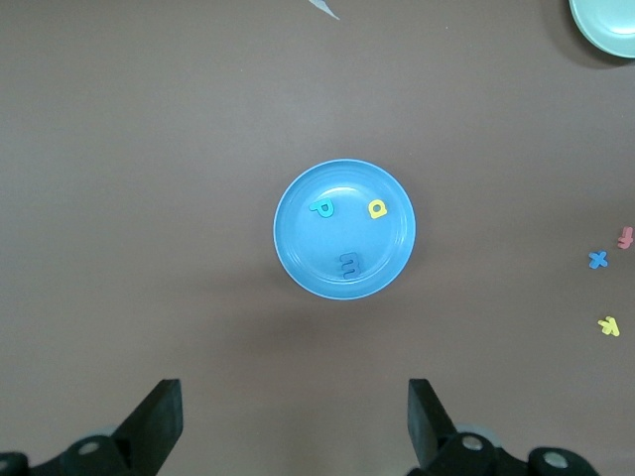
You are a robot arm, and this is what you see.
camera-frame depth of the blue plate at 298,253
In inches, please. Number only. 21.5
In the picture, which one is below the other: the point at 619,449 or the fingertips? the point at 619,449
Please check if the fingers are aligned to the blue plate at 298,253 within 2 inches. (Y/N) Y
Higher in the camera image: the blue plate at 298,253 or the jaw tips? the blue plate at 298,253
